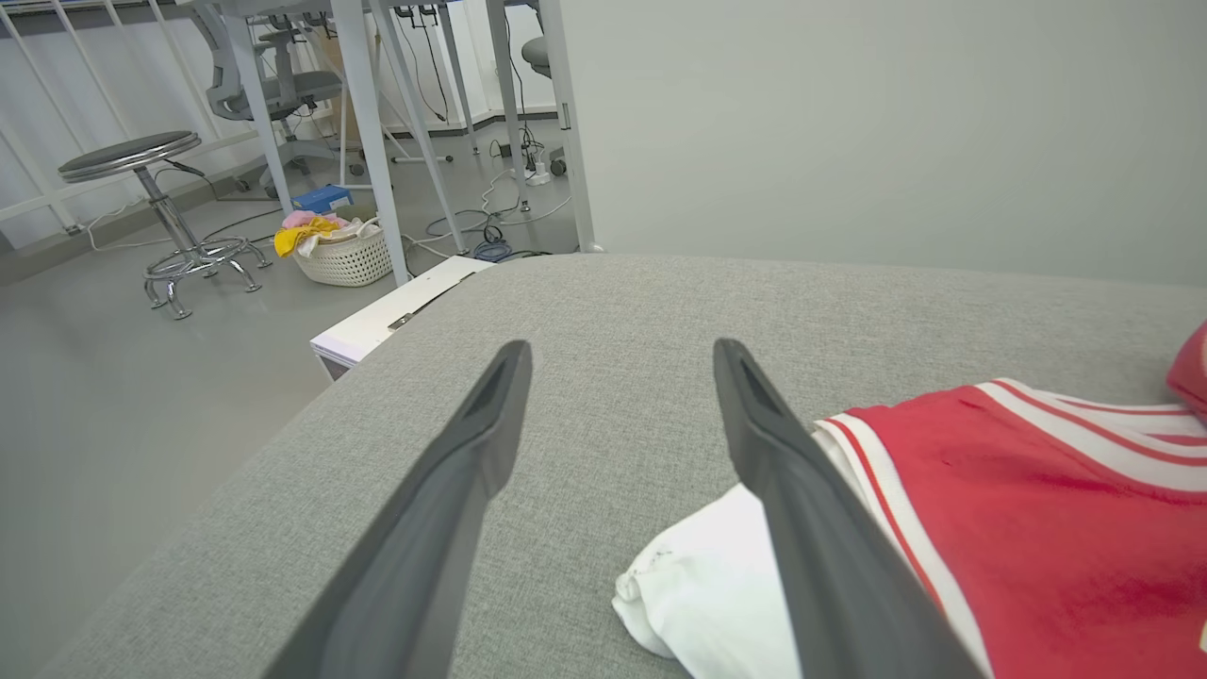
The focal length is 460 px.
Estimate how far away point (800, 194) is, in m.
0.582
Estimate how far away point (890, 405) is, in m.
0.234
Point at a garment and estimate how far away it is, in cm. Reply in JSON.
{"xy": [1033, 488], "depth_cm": 17.5}
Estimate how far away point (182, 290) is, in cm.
154.5
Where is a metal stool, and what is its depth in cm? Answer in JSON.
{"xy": [199, 256], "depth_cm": 137.8}
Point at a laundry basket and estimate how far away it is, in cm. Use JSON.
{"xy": [350, 262], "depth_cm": 122.8}
